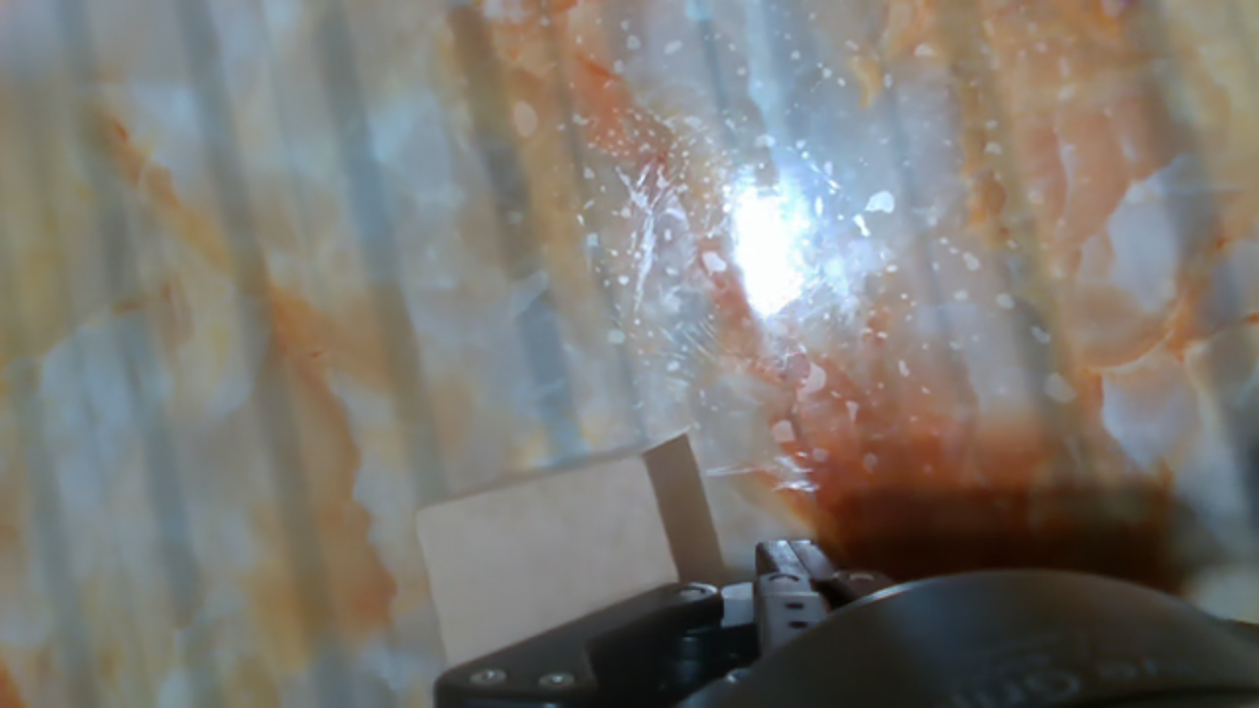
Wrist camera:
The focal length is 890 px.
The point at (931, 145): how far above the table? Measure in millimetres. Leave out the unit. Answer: 0
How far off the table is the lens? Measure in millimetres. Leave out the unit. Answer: 258
